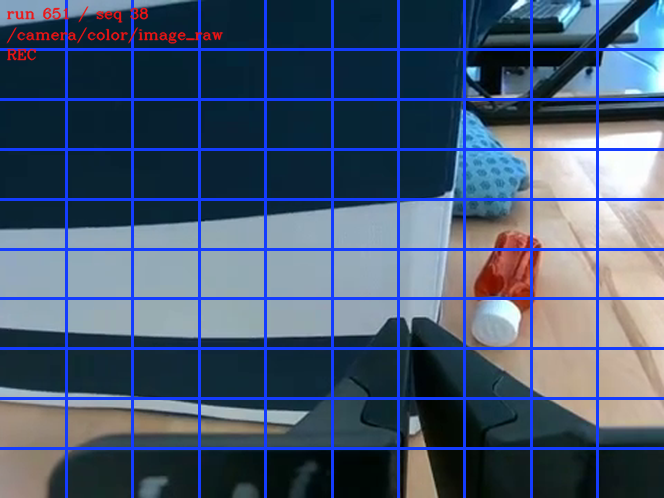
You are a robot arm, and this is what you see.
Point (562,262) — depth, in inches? Close to 14.4 in.
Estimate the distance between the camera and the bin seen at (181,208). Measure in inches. The camera is 6.5 in from the bin seen at (181,208).
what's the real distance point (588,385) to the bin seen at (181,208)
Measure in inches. Approximately 9.8 in.
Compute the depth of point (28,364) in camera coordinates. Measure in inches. It's about 10.4 in away.
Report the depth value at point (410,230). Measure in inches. Roughly 6.1 in.
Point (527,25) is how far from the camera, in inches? Roughly 38.5 in.
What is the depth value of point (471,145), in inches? The depth is 19.1 in.
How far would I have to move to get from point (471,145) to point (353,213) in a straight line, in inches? Just about 14.8 in.
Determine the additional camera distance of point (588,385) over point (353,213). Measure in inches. That's about 4.1 in.
